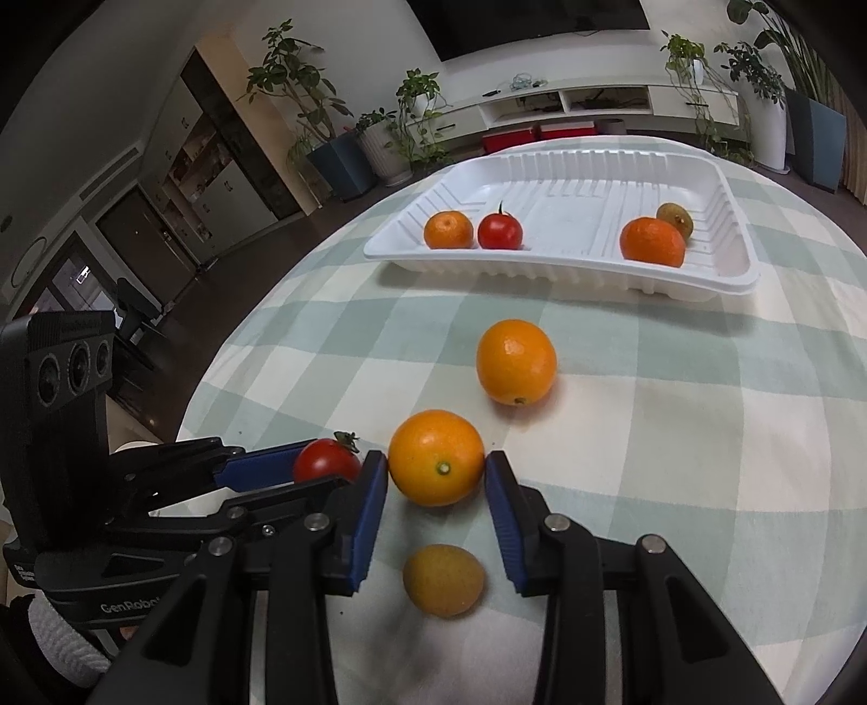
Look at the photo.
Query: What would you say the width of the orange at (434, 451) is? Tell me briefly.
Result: Looks like 0.034 meters.
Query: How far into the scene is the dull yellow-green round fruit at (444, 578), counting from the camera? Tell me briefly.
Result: Depth: 0.091 meters.
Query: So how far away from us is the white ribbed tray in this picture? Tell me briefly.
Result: About 0.243 meters from the camera.
